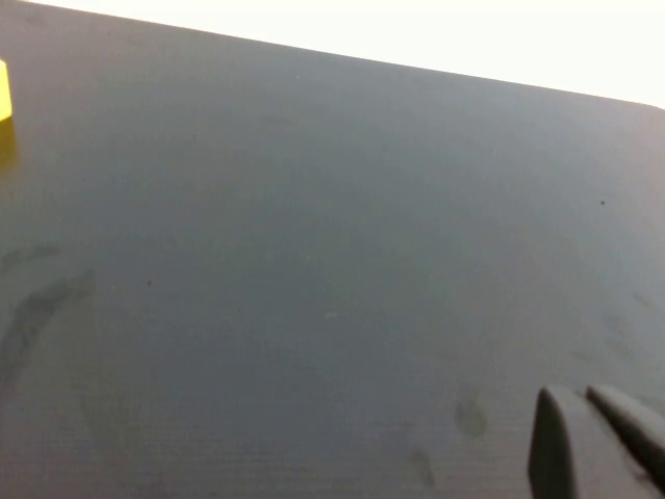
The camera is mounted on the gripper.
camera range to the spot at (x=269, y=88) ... 48.2 centimetres
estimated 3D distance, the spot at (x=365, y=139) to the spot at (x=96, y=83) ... 19.0 centimetres
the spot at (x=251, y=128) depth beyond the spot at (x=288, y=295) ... 10.8 centimetres
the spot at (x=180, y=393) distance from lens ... 27.1 centimetres
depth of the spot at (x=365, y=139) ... 45.6 centimetres
